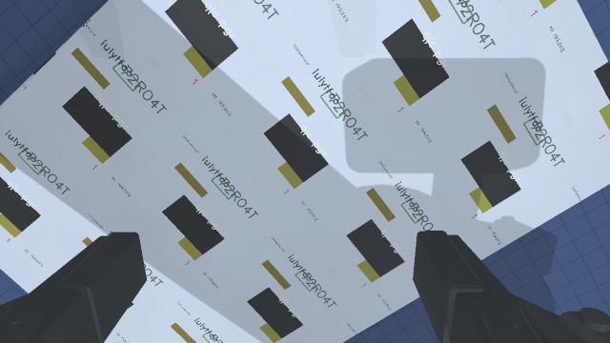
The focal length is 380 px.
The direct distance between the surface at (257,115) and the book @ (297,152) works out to 0.021 metres.
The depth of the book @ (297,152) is 0.148 metres.
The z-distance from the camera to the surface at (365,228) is 0.158 metres.
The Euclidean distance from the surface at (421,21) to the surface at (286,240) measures 0.100 metres.
